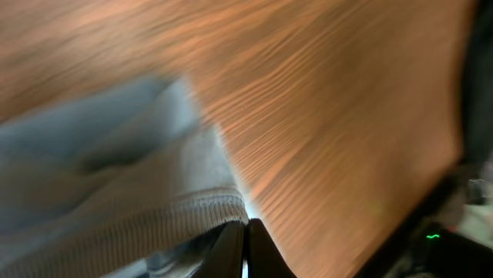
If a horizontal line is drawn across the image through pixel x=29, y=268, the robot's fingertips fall above it.
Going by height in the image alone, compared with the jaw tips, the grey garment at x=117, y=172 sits higher.
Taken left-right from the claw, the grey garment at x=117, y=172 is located 3 inches to the left.
